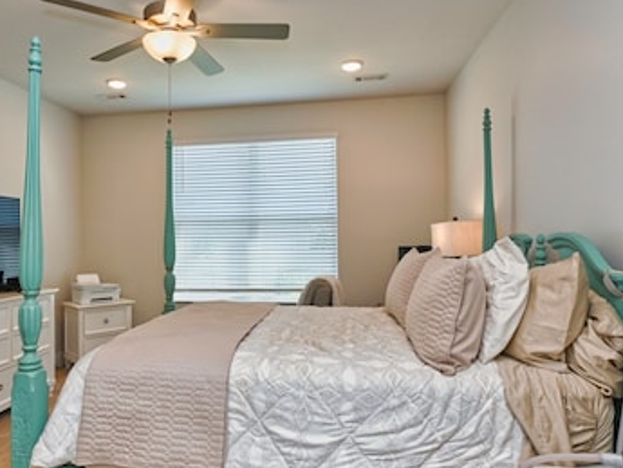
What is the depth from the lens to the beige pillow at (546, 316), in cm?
163.4
